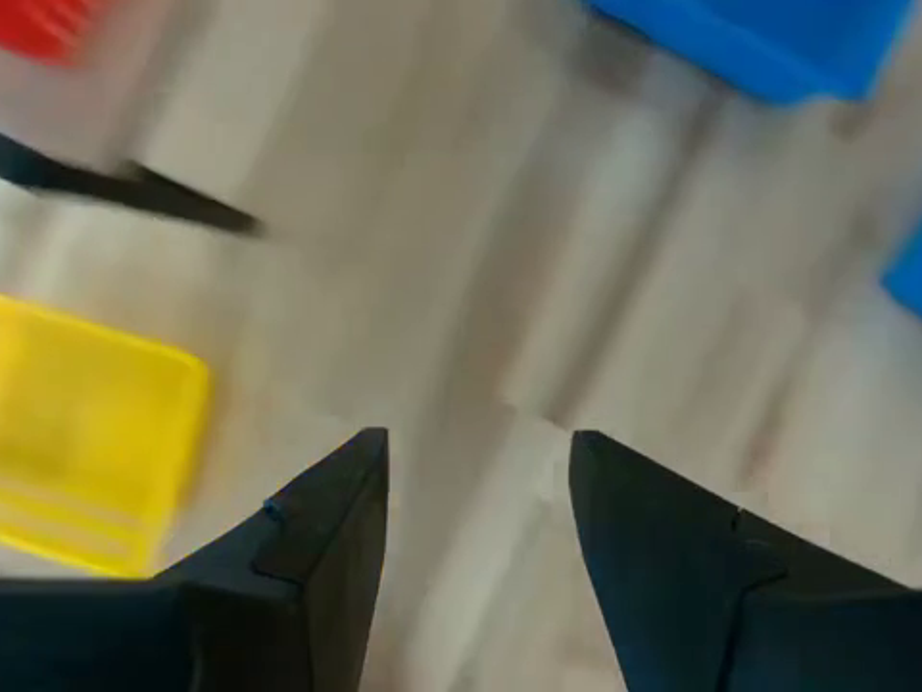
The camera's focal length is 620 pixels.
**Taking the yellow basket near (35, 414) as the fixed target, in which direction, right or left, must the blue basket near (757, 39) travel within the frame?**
left

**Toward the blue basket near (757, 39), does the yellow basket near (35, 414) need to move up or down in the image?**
up

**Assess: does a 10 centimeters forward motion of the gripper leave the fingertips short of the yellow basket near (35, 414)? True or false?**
true

